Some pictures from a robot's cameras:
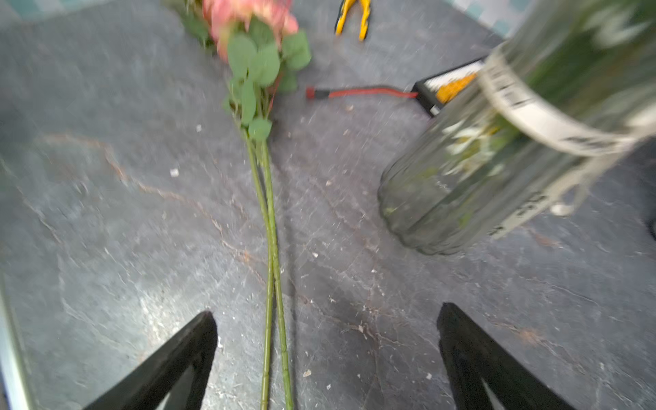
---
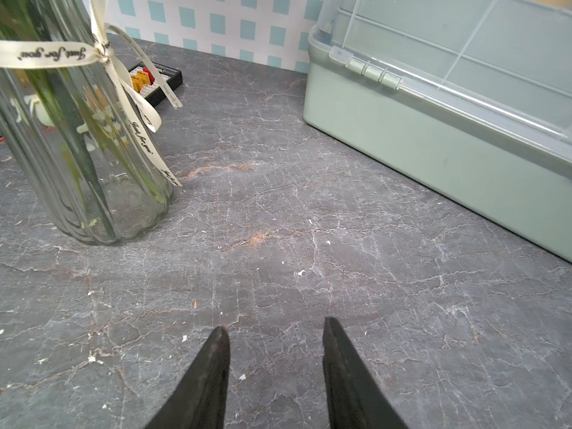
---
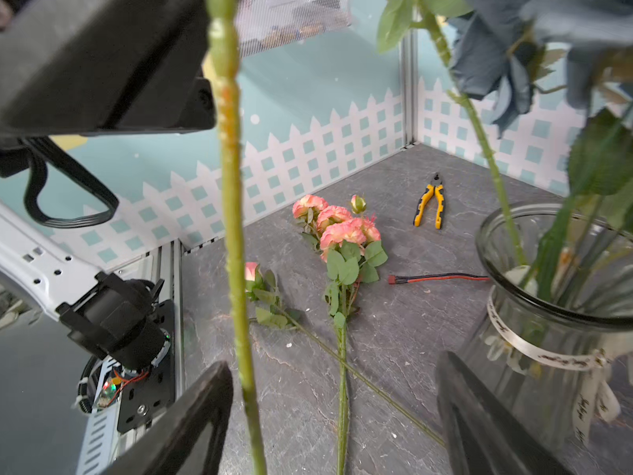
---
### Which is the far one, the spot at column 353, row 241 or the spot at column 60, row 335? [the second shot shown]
The spot at column 353, row 241

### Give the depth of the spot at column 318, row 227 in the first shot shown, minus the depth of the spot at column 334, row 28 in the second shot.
-3.7 centimetres

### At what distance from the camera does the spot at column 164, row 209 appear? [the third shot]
65.1 centimetres

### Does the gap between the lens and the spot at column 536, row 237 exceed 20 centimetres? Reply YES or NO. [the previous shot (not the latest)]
YES

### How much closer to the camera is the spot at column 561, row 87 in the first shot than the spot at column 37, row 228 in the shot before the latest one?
11.9 centimetres

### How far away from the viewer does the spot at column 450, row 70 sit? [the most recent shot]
15.2 centimetres

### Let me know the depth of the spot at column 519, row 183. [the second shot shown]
27.2 centimetres

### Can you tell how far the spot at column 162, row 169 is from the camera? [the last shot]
60.8 centimetres

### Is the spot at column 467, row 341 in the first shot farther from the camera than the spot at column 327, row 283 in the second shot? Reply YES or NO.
NO

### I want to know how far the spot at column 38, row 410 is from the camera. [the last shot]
42.4 centimetres

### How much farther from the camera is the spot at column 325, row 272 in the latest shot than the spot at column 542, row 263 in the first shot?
25.0 centimetres

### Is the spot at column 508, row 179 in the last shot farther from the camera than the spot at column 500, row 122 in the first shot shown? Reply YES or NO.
YES

